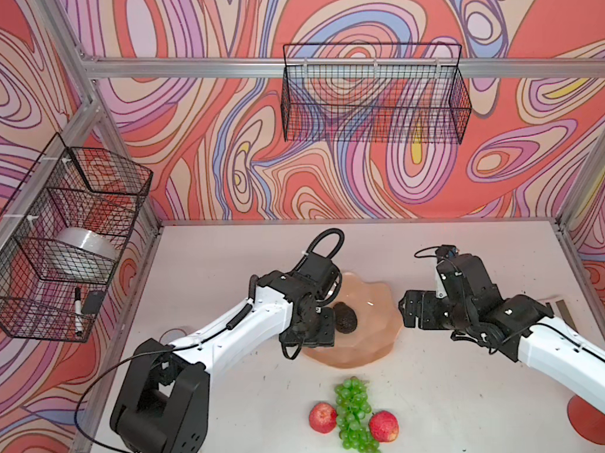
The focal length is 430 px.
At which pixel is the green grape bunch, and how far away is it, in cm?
(352, 404), 84.5 cm
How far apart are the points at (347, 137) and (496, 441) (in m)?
0.771
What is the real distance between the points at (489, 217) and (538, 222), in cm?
14.5
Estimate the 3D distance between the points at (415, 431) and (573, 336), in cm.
43.8
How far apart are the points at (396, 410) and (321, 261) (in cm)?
38.4
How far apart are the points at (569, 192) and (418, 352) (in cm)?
67.0
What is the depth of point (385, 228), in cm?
124.0
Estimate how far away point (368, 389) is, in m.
0.912
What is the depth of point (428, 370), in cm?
94.9
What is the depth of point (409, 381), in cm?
93.0
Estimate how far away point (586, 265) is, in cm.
120.1
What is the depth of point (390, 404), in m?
0.901
